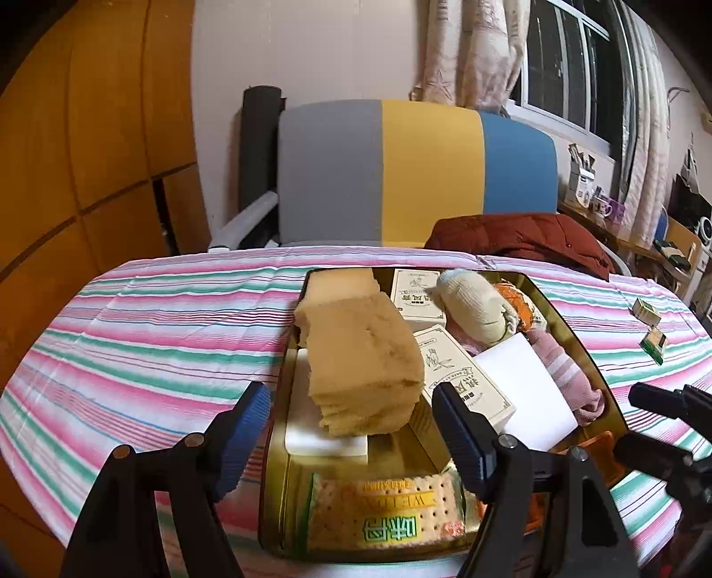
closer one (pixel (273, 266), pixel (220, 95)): pixel (273, 266)
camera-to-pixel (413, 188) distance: 86 centimeters
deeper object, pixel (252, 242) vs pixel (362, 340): pixel (252, 242)
